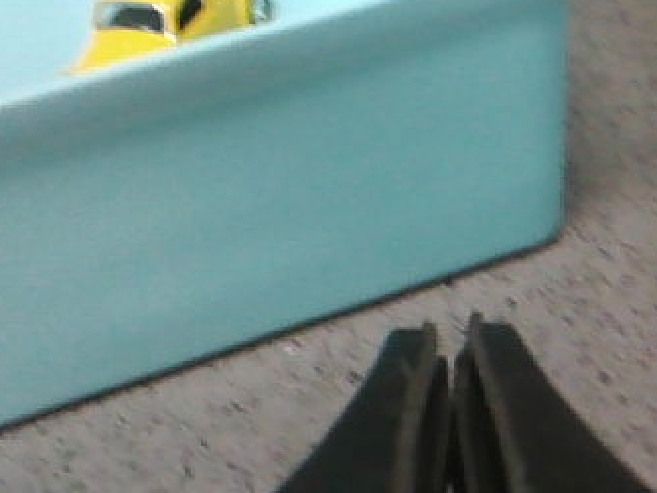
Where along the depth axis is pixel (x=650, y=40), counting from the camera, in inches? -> 13.8 in
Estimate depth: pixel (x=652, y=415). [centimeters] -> 24.4 cm
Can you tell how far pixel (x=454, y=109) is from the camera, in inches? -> 9.4 in
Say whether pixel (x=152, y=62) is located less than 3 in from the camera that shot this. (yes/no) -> No
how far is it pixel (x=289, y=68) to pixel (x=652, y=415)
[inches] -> 5.0 in
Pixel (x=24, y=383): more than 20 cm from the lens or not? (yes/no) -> Yes
